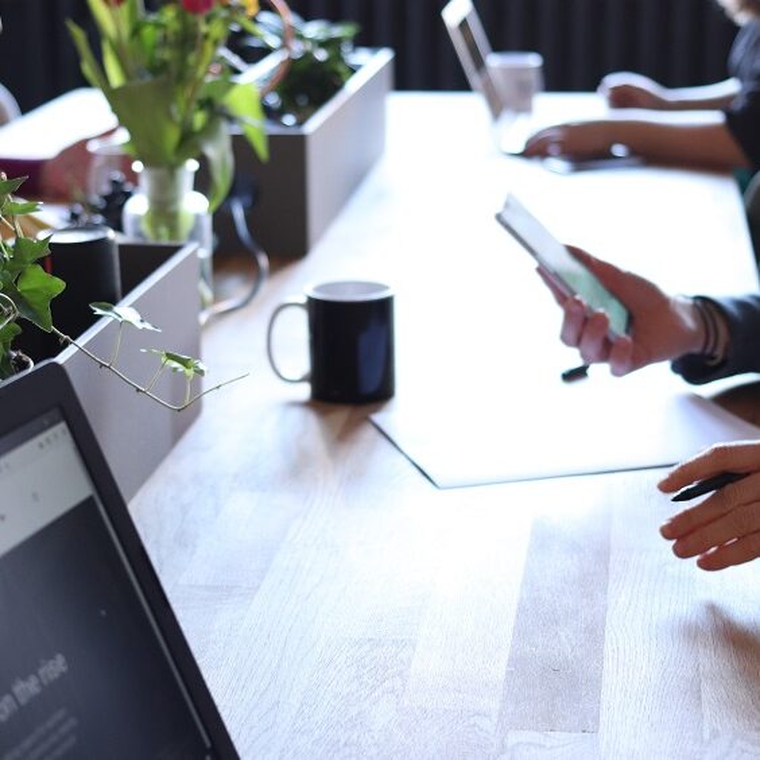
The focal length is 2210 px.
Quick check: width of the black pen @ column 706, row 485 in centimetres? About 1 centimetre
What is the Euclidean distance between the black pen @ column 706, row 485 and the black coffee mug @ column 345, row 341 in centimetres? About 39 centimetres
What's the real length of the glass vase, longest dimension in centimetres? About 15 centimetres
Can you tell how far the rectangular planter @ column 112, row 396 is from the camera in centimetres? About 168 centimetres
